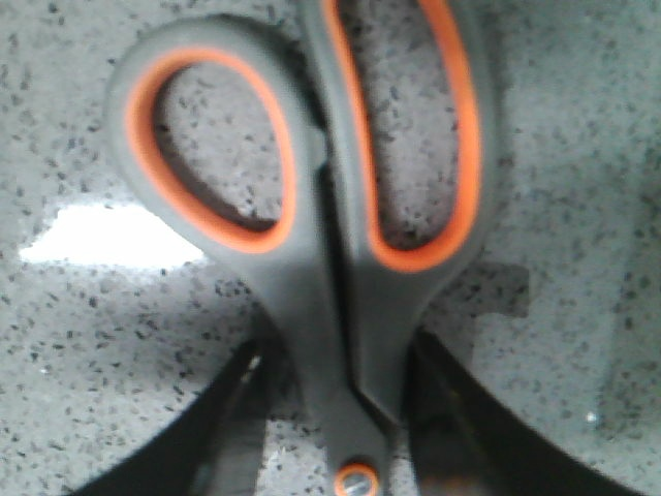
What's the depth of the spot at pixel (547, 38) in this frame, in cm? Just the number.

11.2

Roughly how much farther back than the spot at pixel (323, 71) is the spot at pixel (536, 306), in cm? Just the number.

2.3

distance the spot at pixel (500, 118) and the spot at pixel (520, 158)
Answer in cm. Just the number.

1.1

